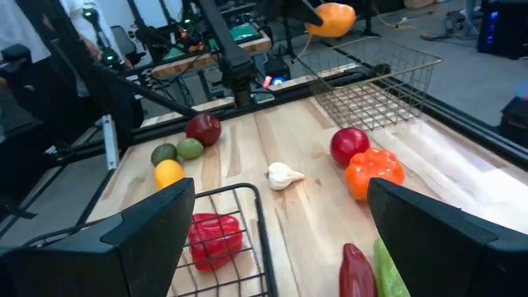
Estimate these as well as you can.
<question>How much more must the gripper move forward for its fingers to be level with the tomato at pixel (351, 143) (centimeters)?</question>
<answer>32.3 centimeters</answer>
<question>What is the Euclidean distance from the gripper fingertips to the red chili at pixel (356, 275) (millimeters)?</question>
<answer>219 millimeters</answer>
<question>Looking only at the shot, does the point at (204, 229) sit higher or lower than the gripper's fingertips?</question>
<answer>lower</answer>
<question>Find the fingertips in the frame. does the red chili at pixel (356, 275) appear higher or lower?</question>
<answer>lower</answer>
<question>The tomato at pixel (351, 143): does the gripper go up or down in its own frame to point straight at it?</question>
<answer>down</answer>
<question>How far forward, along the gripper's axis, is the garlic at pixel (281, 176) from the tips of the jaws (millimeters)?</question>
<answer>304 millimeters</answer>
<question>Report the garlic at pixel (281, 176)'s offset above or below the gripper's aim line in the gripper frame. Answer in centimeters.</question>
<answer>down by 14.8 centimeters</answer>
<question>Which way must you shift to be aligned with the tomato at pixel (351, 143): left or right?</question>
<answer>right</answer>
